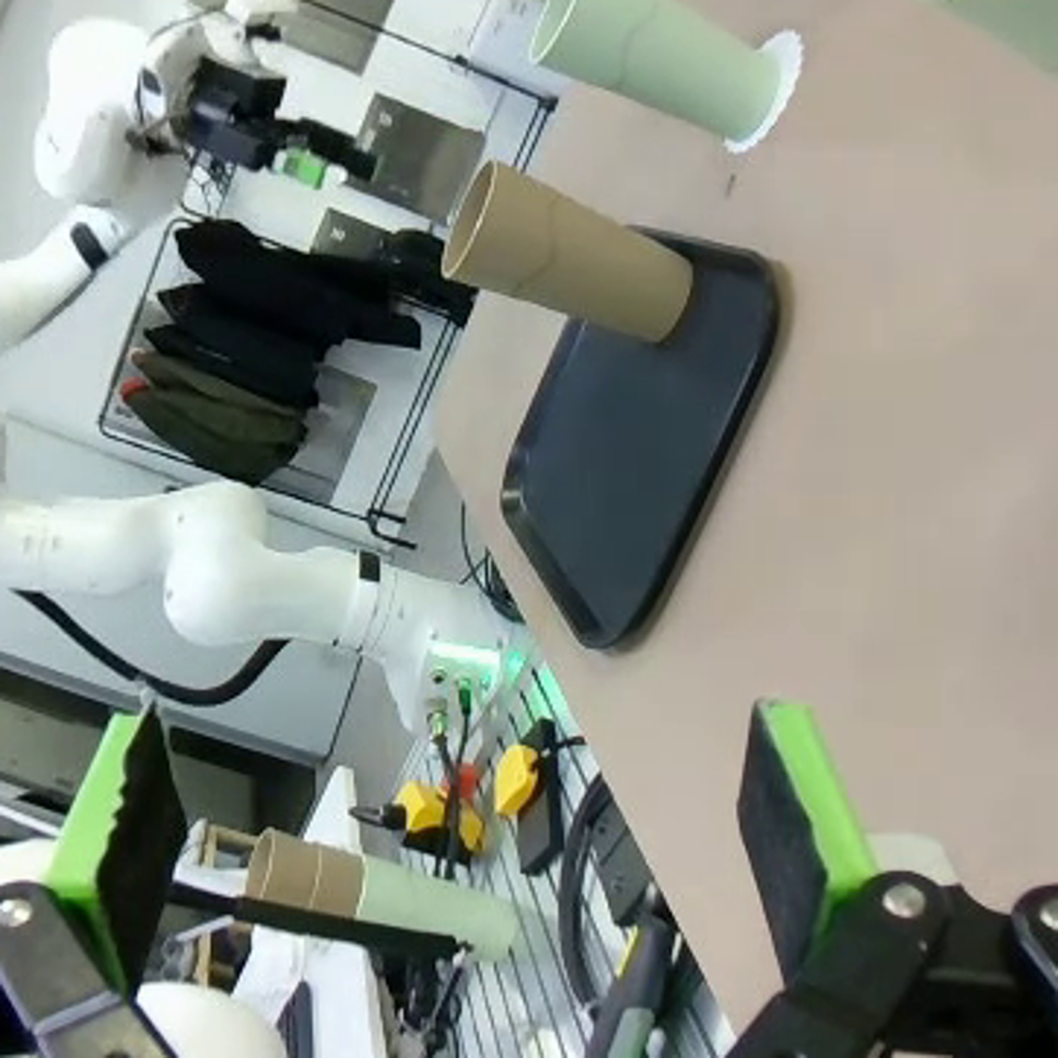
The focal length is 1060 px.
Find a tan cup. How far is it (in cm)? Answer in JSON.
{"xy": [527, 241], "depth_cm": 65.5}
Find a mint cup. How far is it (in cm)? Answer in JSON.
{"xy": [612, 33], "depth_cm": 63.8}
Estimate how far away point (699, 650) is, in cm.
54.0
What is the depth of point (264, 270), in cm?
412.9
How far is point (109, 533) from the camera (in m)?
1.088
